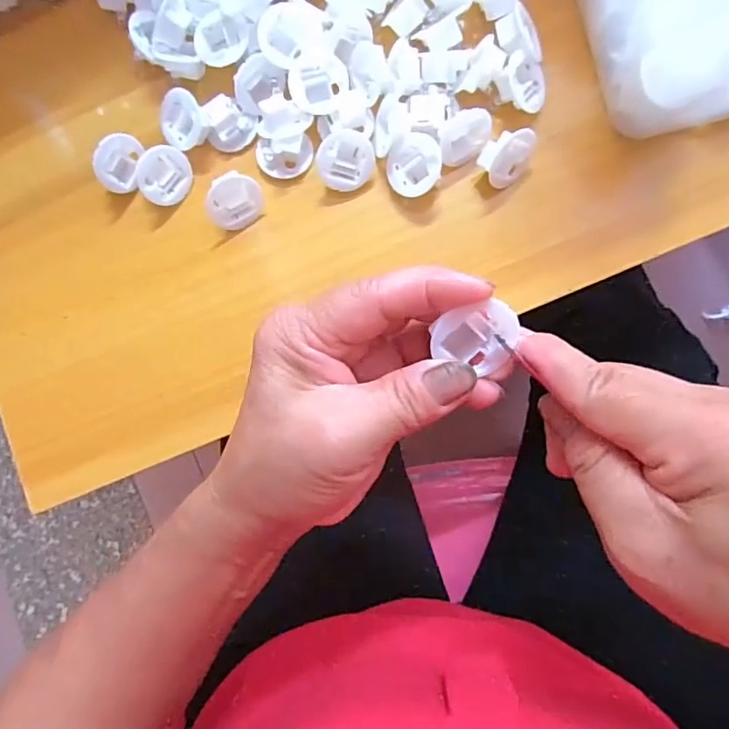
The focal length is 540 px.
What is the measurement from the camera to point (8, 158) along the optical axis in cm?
32.2

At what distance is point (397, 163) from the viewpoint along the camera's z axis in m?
0.297

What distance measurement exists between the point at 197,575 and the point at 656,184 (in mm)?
312

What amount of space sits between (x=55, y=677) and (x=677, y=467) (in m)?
0.260

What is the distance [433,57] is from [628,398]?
0.225 metres

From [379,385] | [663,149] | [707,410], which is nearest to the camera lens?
[707,410]

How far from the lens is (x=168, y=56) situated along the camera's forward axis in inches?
11.70

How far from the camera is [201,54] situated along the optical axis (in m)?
0.295

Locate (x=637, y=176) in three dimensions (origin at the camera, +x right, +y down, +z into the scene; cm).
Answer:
(15.7, -10.9, 31.1)

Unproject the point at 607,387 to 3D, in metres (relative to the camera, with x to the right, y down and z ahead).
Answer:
(0.080, 0.007, 0.181)

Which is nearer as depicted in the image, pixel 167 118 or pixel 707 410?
pixel 707 410

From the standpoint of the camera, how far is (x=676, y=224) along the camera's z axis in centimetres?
30.1

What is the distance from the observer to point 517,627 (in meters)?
0.336

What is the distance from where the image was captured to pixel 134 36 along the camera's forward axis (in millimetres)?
295

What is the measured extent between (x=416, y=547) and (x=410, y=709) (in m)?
0.209

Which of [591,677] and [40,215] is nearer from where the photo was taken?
[591,677]

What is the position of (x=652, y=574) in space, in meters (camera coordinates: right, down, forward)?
(0.088, 0.064, 0.172)

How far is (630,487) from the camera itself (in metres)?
0.180

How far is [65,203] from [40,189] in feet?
0.062

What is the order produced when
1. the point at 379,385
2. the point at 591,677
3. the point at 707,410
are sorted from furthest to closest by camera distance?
1. the point at 591,677
2. the point at 379,385
3. the point at 707,410

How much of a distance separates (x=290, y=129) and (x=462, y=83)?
0.328ft

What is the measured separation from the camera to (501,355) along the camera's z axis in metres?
0.204

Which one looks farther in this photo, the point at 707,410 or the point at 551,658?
the point at 551,658
